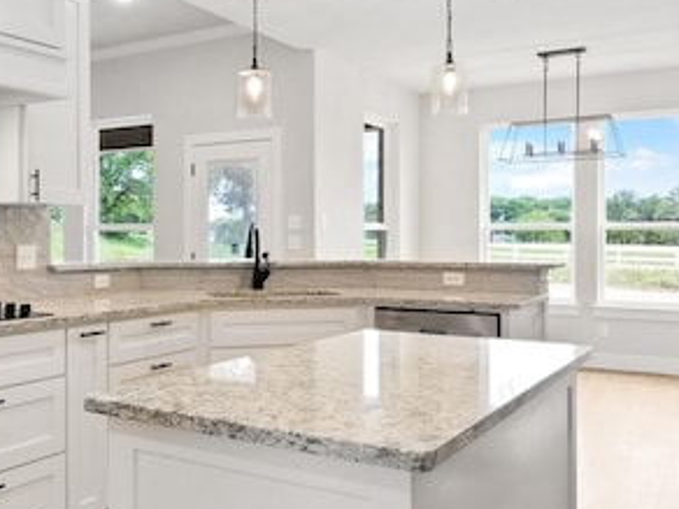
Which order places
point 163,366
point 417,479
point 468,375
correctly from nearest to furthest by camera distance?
point 417,479, point 468,375, point 163,366

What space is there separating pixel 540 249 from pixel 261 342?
4513 millimetres

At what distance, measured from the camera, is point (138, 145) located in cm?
658

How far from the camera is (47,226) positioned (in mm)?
3695

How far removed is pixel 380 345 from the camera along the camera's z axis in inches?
87.5

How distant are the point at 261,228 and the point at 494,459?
470cm

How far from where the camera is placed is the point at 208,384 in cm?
159

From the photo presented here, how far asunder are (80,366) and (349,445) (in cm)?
210

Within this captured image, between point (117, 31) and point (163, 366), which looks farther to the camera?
point (117, 31)

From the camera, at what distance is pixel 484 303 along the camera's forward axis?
13.7 feet

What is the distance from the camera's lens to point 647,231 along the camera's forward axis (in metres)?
7.59

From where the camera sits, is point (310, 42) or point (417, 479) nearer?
point (417, 479)

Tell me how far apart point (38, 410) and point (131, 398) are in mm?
1619

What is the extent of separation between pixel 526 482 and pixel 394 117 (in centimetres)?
613

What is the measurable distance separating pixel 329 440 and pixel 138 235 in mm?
5791

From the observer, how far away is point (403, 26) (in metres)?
5.68

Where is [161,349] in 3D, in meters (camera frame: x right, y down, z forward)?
(-0.82, 0.44, 3.57)

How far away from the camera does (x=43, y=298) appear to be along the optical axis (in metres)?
3.65

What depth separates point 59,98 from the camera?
2.95 meters

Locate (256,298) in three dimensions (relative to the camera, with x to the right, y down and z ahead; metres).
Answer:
(-0.45, 0.23, 4.18)

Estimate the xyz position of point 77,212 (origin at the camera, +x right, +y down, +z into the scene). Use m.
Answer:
(-2.08, -0.33, 6.05)

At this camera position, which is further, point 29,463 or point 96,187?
point 96,187

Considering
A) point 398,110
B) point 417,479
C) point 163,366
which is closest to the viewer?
point 417,479
